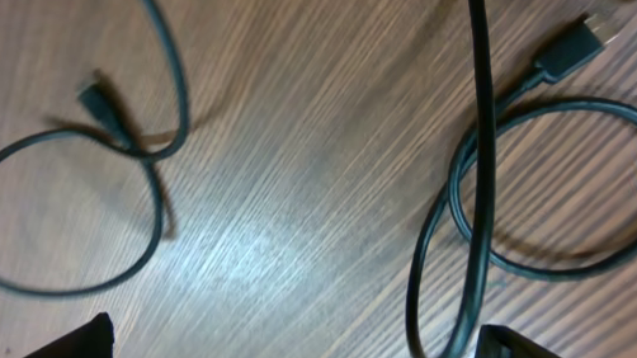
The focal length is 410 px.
Input: Give the depth of pixel (462, 23) relative to the camera. A rough figure will do.
Output: That's 18 cm.
Input: how far apart pixel (500, 55) and pixel (462, 23)
A rough figure will do.
Output: Approximately 2 cm.
Input: Relative to the camera, is pixel (401, 226) farther off than pixel (500, 55)?
Output: yes
Input: Seen from the camera, which is farther off, pixel (385, 60) or pixel (185, 121)?
Output: Pixel (185, 121), by depth.
Input: please estimate depth for pixel (320, 147)
A rough figure will do.
Output: I'd estimate 22 cm.
Input: What's the camera depth reading for pixel (225, 268)? A rough figure will do.
Output: The depth is 26 cm.
